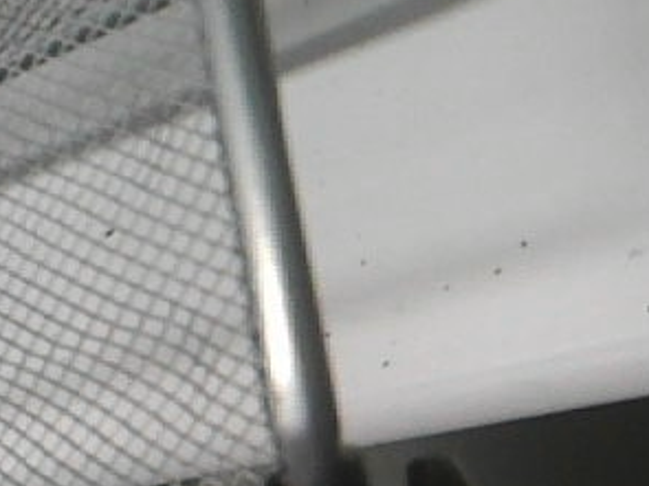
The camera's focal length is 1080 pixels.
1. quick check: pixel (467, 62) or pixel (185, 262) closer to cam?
Pixel (467, 62).
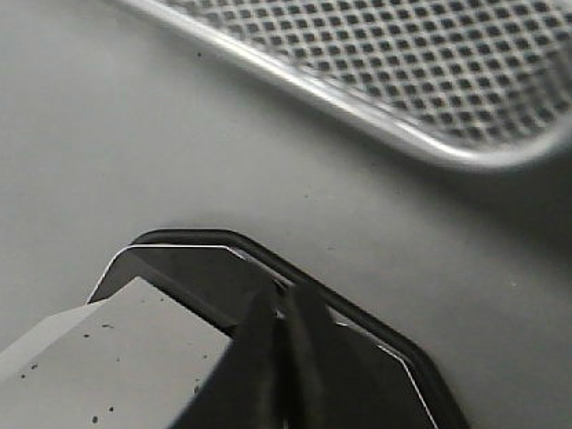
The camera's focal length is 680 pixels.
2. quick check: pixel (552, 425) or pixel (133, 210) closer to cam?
Pixel (552, 425).
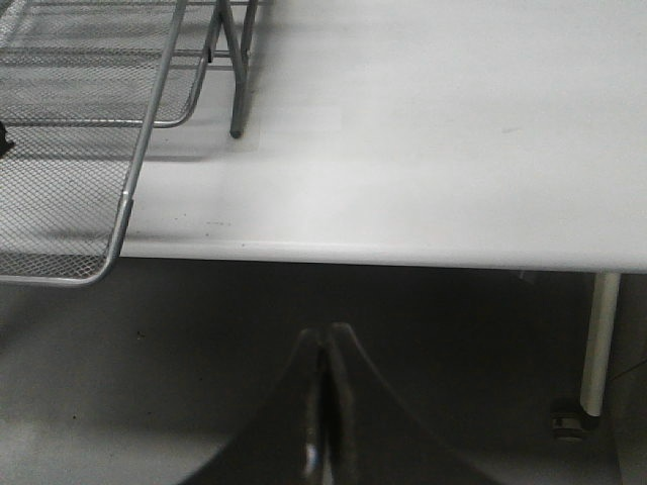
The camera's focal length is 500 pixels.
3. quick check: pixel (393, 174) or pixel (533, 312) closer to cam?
Pixel (393, 174).
